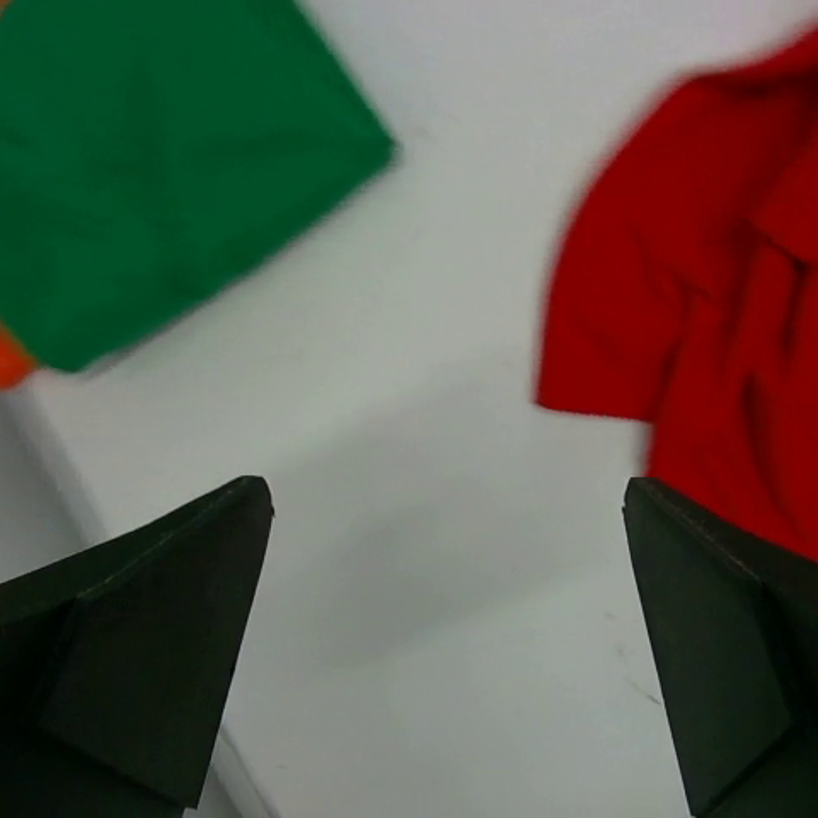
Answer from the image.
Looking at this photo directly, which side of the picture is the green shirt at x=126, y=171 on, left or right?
left
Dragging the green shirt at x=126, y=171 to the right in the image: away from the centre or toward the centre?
toward the centre
